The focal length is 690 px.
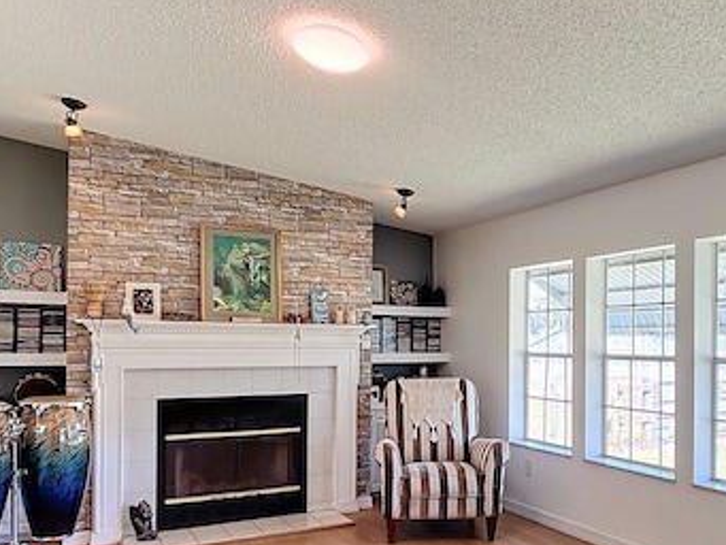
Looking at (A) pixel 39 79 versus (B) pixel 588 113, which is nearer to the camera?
(B) pixel 588 113

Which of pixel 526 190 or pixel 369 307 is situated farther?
pixel 369 307

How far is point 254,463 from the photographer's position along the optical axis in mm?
5331

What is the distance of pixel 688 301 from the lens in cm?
372

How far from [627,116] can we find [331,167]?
89.9 inches

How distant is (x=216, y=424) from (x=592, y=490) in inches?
109

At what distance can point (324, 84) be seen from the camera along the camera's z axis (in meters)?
3.63

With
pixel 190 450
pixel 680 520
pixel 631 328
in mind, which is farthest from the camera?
pixel 190 450

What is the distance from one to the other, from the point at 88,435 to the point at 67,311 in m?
1.19

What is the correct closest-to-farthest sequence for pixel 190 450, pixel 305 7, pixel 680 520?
pixel 305 7 < pixel 680 520 < pixel 190 450

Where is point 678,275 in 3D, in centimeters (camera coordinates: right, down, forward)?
(183, 1, 380)

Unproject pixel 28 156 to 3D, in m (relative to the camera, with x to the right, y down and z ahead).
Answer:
(-2.41, -0.83, 5.67)

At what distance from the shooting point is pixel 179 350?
5100mm

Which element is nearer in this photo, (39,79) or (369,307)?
(39,79)

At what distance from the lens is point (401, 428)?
16.3ft

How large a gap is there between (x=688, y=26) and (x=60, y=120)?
3991mm

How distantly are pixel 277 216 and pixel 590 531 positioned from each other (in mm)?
3306

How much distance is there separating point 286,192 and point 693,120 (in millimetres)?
3261

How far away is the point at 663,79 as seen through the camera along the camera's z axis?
2.90 m

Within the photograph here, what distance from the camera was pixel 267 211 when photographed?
220 inches

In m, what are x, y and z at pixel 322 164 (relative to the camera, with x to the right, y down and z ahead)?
(-0.25, -0.74, 5.02)

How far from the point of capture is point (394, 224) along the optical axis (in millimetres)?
6515

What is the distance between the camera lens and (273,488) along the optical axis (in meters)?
5.35
